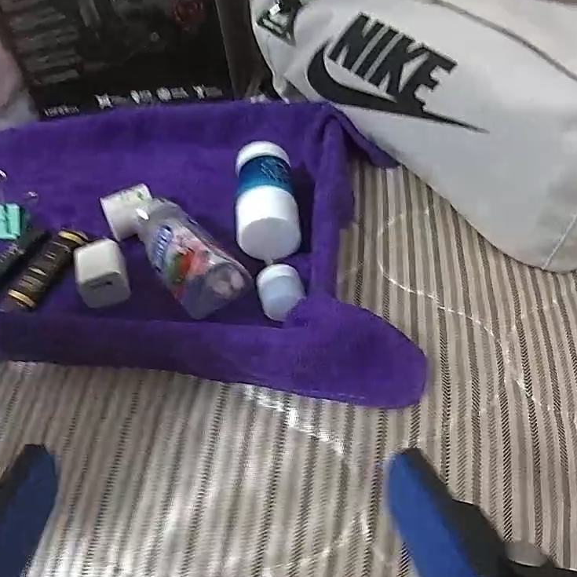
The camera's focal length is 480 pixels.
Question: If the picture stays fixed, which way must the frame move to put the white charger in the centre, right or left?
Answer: Left

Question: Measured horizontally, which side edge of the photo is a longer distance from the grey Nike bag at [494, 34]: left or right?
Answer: Left

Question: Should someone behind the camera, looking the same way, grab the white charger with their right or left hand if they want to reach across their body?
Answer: Right

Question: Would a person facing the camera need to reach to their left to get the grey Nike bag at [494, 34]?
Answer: Yes

